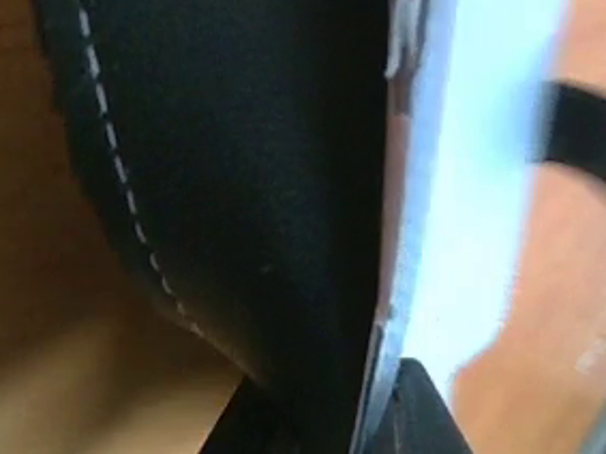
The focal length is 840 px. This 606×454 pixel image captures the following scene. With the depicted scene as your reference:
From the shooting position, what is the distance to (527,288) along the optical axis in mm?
263

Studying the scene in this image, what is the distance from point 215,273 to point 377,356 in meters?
0.017

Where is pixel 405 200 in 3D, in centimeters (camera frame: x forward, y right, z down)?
(7.9, 1.0, -0.3)

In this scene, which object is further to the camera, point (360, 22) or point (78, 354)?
point (78, 354)

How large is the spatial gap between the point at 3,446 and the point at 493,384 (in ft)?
0.627

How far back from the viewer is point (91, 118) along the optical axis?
0.217 feet

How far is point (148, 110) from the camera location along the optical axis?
0.067 metres

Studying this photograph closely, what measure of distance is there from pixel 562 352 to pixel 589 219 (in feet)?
0.191

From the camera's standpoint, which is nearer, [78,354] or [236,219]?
[236,219]

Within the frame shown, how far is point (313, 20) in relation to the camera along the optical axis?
0.074 m

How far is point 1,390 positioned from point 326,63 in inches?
2.08

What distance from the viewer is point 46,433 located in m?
0.105

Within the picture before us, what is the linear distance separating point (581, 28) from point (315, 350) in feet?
0.603

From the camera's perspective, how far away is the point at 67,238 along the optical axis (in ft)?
0.317

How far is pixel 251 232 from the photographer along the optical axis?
0.239ft

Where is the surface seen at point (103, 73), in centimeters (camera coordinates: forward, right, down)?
(6.5, -1.6, -1.2)

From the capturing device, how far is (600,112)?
0.172 metres

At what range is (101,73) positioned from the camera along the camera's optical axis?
65 mm

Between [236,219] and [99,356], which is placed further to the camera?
[99,356]

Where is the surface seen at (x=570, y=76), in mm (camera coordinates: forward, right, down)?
(233, 76, -43)
